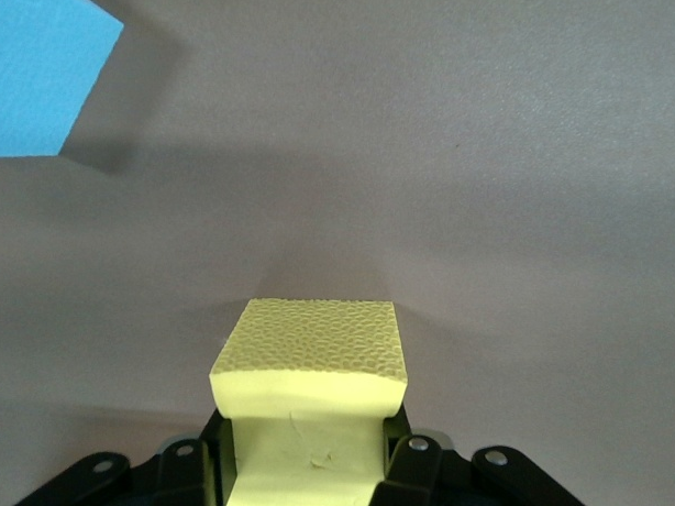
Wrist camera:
Let me know the depth of the yellow block at [310, 399].
A: 18.8 cm
B: 12.5 cm
C: 28.5 cm
Answer: B
Tell me the distance from the camera to the spot at pixel [424, 320].
A: 18.3 cm
B: 11.1 cm
Answer: A
is the spot at pixel [387, 207] closer than 8 cm to the camera
A: No
B: Yes
Answer: A
The spot at pixel [183, 310] — depth?
A: 8.4 cm
B: 18.6 cm
C: 3.8 cm
D: 40.8 cm
Answer: B
Depth reading at the spot at pixel [662, 362]?
A: 12.6 cm
B: 39.2 cm
C: 18.4 cm
D: 26.9 cm
Answer: C
